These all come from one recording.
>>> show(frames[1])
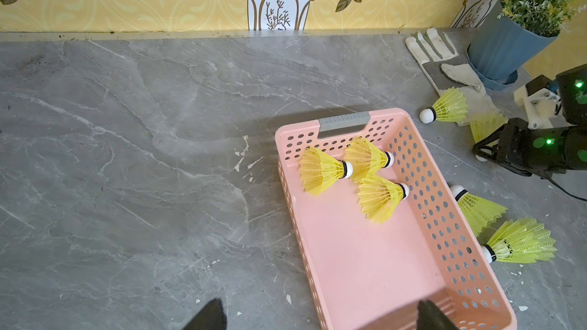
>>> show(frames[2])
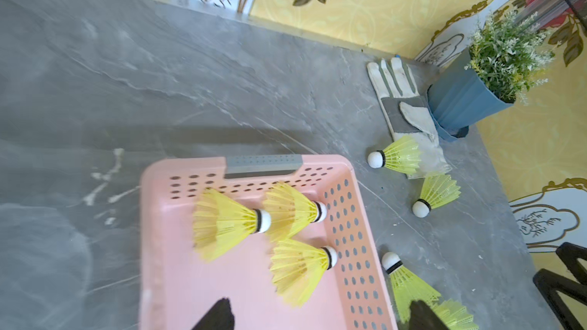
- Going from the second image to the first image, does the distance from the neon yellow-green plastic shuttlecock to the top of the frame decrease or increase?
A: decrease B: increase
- A: decrease
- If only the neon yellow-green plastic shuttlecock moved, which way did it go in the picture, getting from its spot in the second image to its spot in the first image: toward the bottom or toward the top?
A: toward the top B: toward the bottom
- A: toward the top
